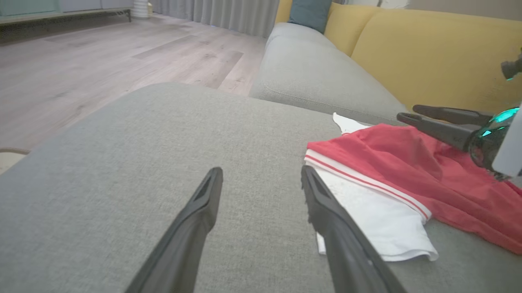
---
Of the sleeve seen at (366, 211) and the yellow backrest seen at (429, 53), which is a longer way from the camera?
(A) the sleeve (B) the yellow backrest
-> B
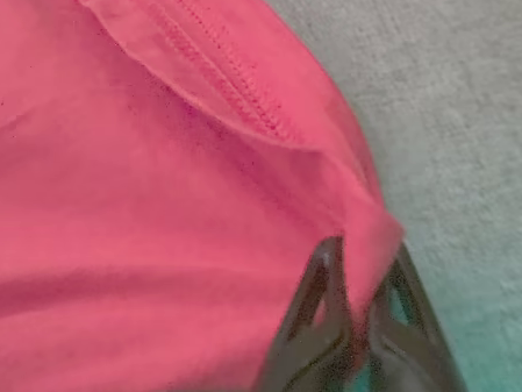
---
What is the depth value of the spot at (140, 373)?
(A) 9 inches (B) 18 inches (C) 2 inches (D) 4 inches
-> D
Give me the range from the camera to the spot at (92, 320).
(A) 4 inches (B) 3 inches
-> A
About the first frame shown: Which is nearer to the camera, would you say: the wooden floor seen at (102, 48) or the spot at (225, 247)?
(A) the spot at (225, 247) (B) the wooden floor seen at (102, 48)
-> A
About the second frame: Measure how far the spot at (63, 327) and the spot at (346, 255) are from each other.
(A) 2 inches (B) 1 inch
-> A
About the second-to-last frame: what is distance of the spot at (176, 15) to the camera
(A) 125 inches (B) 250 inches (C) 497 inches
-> A
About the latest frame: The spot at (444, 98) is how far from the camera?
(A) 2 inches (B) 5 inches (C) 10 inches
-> B
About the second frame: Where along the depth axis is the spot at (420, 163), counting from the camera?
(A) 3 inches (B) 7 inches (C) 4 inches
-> C
